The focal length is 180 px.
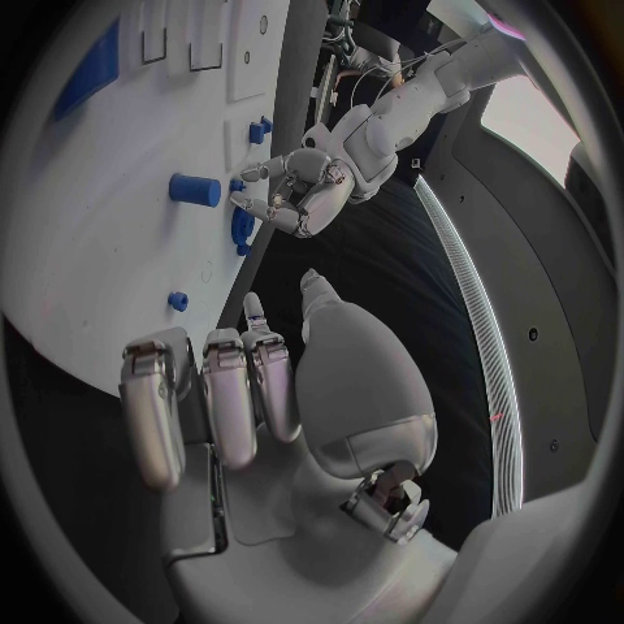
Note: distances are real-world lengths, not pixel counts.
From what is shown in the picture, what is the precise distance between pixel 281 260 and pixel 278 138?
0.60 m

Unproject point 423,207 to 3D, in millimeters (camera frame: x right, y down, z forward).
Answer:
(1810, -1311, 2198)

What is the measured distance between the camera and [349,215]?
4.163 feet

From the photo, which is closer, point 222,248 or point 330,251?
point 222,248

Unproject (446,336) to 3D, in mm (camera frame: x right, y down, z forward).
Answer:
(973, 134, 991)

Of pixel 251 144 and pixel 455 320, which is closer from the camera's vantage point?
pixel 251 144

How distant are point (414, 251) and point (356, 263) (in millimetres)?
722

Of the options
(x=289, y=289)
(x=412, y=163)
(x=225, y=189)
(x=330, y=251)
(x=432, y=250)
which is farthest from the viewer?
(x=412, y=163)

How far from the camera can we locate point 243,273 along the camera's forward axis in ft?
1.19

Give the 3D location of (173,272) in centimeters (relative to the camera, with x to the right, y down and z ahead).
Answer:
(-11.5, -2.7, 12.4)

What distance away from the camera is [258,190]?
0.30m

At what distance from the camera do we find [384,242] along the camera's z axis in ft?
4.04

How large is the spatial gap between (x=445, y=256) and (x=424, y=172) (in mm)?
1782

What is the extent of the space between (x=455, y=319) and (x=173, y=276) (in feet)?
5.38

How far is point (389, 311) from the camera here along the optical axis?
93.0cm

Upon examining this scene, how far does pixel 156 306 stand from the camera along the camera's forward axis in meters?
0.11

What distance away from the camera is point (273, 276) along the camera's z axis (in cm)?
86.7

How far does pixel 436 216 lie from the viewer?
1.97 meters

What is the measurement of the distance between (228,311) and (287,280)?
0.57 metres

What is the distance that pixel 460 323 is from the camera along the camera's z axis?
3.650 ft

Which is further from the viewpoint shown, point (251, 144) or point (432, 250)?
point (432, 250)

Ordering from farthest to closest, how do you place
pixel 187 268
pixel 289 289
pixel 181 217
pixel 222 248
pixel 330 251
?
pixel 330 251 → pixel 289 289 → pixel 222 248 → pixel 187 268 → pixel 181 217

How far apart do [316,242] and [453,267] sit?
1635mm
